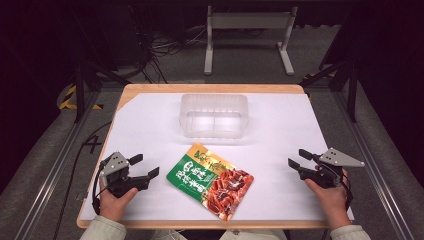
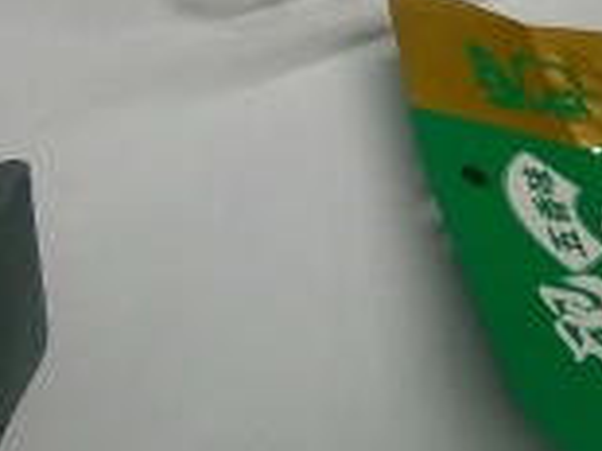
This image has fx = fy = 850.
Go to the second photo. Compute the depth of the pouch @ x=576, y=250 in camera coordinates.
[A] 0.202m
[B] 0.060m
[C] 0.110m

A

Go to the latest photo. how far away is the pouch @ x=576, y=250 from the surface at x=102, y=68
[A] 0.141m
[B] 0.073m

A

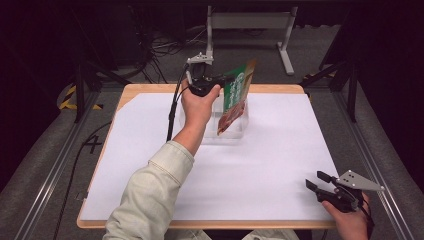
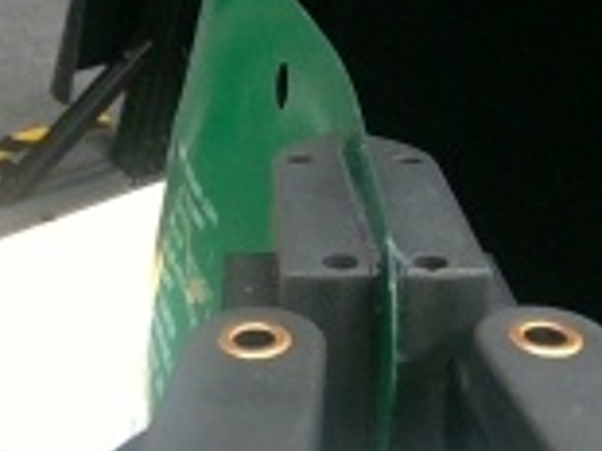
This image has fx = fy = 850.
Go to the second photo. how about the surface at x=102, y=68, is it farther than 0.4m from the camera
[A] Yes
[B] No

B

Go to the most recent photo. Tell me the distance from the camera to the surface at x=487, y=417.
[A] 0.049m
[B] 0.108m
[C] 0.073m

C

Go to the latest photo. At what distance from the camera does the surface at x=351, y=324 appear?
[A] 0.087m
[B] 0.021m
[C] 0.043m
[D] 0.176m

A

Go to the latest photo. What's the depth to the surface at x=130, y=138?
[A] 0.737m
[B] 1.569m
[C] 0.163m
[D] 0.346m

B

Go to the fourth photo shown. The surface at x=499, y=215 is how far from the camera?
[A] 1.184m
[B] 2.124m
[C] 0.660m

A

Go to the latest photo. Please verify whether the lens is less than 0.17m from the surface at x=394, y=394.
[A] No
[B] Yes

B

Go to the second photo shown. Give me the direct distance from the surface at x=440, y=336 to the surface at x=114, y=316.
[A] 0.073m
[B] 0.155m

A

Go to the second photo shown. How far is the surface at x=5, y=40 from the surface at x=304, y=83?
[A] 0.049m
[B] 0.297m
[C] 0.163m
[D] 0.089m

D

